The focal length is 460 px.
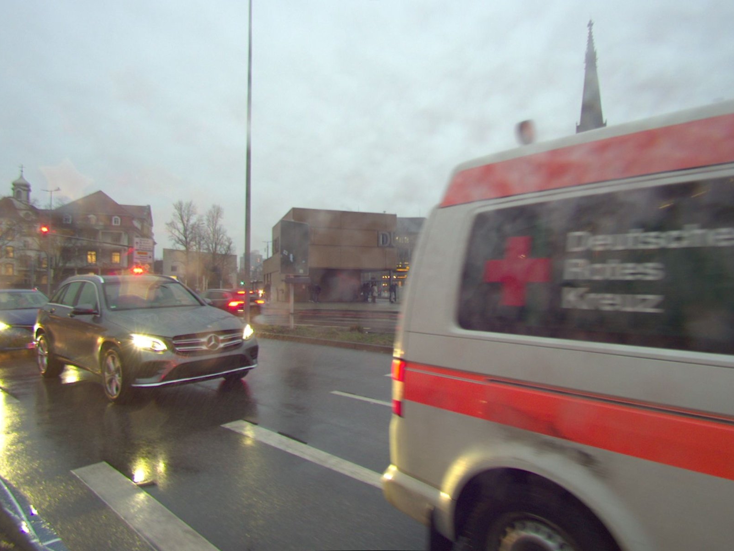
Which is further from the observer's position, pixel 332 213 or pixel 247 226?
pixel 332 213

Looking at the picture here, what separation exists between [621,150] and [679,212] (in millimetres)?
410

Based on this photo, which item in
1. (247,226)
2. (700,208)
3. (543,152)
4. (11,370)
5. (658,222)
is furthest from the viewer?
(247,226)

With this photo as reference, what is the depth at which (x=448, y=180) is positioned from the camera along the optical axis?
2301mm

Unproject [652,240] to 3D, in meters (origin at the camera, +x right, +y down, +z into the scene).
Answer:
(0.94, -0.11, 1.49)

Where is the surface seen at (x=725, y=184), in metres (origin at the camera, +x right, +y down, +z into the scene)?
(1.16, -0.29, 1.46)

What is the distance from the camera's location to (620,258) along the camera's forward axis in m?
1.44

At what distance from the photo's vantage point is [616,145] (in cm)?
168

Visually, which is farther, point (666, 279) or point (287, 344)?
point (287, 344)

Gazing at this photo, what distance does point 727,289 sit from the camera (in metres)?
1.44

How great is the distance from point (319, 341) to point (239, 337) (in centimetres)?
472

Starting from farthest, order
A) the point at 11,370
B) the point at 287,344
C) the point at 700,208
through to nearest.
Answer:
1. the point at 287,344
2. the point at 11,370
3. the point at 700,208

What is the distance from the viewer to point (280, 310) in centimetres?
3288

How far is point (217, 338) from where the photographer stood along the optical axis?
5937mm

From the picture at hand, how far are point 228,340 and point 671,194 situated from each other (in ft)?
18.6

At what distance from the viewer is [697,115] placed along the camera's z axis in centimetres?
156

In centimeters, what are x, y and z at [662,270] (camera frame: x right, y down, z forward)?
(97, -2, 148)

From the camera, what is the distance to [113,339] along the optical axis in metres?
5.68

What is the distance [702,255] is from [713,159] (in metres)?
0.32

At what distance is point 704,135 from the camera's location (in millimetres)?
1535

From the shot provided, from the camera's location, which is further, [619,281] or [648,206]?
[648,206]

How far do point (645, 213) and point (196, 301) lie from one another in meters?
7.11

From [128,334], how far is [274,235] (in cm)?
4249
